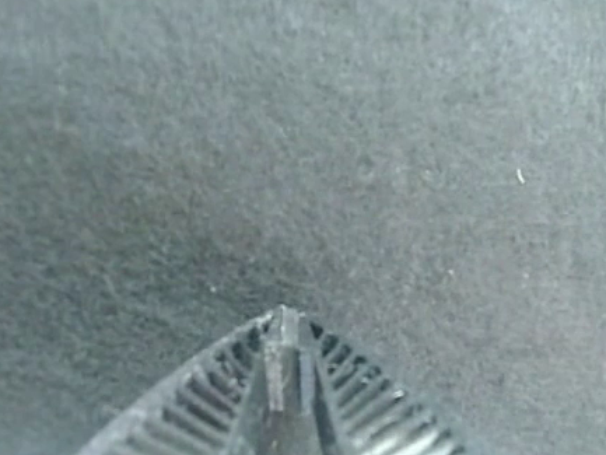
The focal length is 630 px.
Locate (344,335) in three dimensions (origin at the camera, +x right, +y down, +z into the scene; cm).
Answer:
(0.8, 2.1, 12.4)

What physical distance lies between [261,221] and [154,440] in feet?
0.16

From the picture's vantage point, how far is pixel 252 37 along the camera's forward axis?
128 mm

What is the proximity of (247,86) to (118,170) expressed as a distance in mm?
32

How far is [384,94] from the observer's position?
12.7 cm

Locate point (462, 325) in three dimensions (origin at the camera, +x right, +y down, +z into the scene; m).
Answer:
(0.032, 0.020, 0.127)

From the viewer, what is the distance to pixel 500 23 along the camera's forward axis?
13.0 centimetres

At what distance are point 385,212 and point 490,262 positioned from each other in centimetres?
2.4

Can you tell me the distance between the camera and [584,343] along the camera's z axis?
0.13m

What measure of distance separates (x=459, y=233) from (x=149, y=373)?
69 millimetres

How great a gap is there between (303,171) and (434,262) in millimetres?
32

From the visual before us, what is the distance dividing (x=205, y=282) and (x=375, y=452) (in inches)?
2.05

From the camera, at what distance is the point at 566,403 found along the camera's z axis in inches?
5.08

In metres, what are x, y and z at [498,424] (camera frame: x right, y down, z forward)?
(0.040, 0.040, 0.128)

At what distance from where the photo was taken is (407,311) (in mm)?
126

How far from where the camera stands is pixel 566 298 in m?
0.13

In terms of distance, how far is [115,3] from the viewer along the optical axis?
0.401 feet

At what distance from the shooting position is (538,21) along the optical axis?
13.1 centimetres
